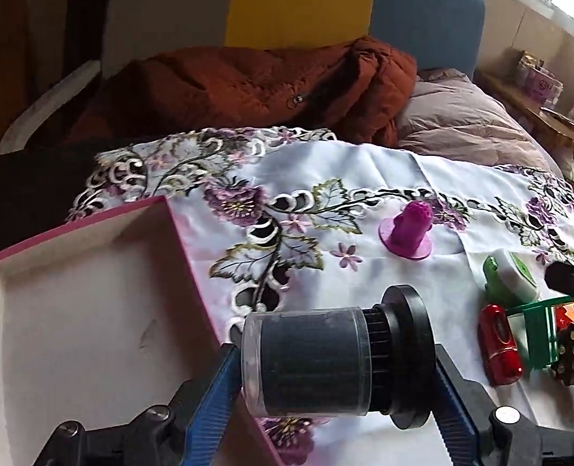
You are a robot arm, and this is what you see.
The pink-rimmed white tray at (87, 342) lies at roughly 201 millimetres from the camera.
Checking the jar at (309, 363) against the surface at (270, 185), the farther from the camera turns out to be the surface at (270, 185).
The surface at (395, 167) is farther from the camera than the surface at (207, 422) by 331 millimetres.
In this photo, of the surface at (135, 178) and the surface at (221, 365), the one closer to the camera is the surface at (221, 365).
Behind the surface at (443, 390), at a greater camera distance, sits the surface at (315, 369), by 22 millimetres.
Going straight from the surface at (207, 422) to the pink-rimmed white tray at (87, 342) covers 180 millimetres.
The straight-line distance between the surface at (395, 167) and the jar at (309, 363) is 357 millimetres.
